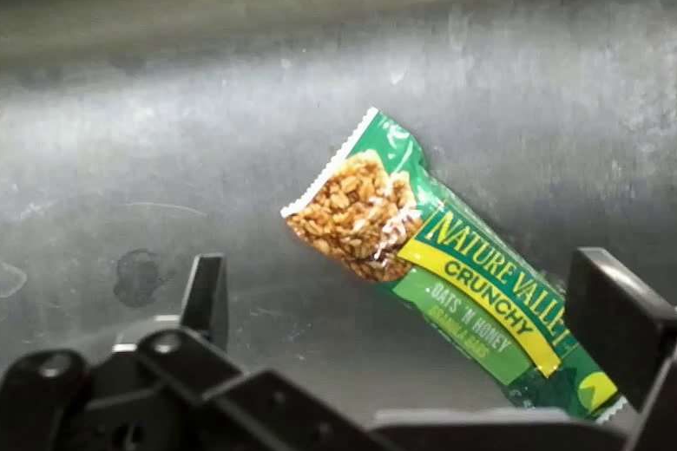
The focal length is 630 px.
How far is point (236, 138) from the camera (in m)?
0.237
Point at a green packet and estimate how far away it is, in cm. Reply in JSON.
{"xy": [377, 214], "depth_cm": 22.2}
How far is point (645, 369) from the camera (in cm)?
12.6
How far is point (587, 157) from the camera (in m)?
0.225
